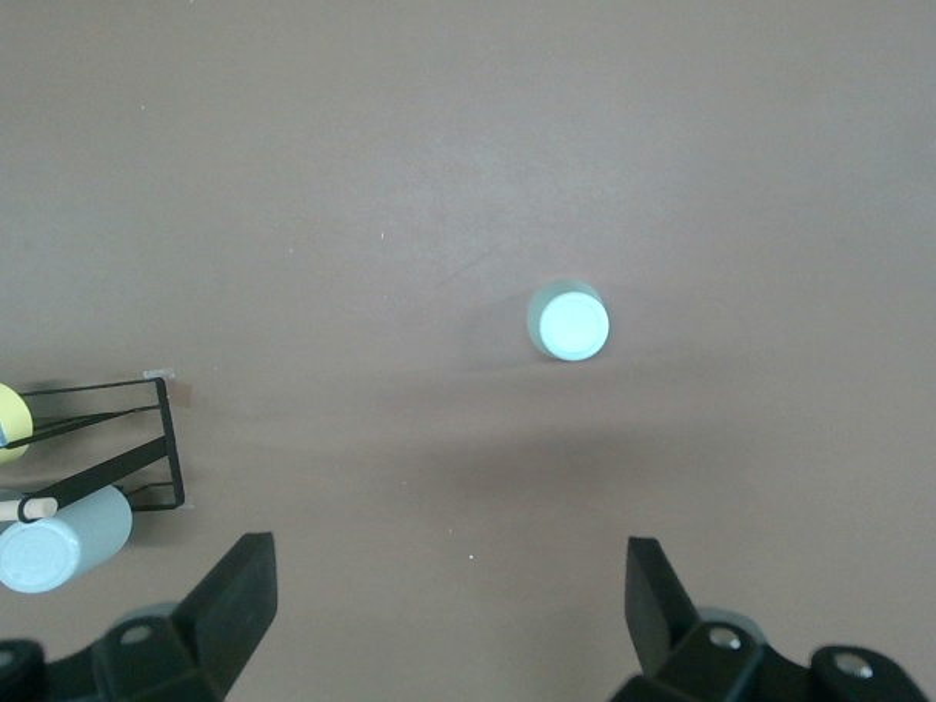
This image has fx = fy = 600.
gripper-frame in-plane end effector move to the light blue cup at (46, 551) (cm): left: 32.5, down: 13.5
gripper advance to level with the light blue cup at (46, 551) (cm): 26.9
